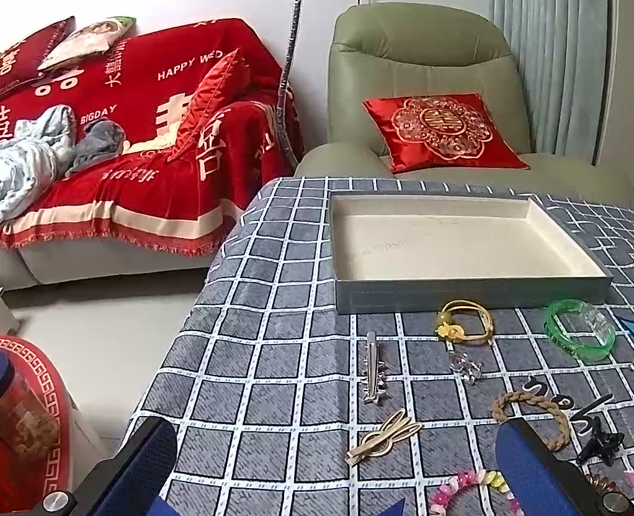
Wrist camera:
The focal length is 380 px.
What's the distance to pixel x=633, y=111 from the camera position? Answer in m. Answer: Approx. 1.016 meters
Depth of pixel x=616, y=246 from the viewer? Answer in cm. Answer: Approx. 42.4 centimeters
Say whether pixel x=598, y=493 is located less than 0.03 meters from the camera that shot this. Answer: No
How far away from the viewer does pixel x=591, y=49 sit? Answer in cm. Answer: Approx. 94.0 centimeters
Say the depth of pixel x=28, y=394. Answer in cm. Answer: Approx. 38.2 centimeters
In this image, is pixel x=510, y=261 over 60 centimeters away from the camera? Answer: No
